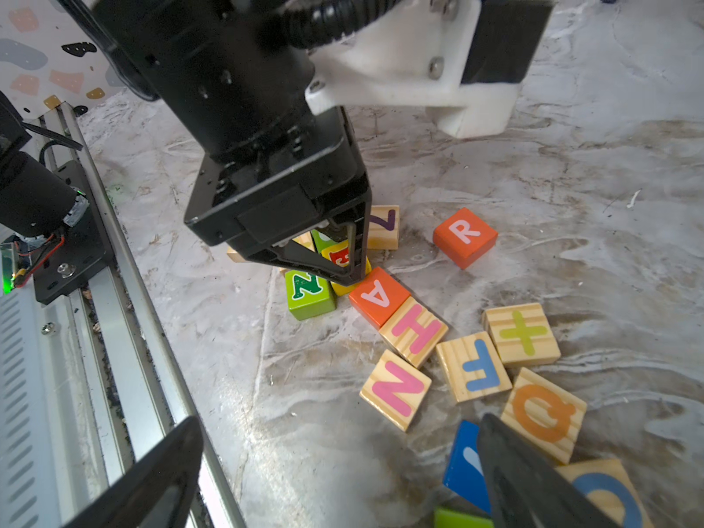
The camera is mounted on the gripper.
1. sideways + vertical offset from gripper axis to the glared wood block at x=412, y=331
1.6 in to the right / 1.0 in down.
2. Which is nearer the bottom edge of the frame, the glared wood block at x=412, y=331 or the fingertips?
The fingertips.
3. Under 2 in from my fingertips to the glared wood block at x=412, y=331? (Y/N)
N.
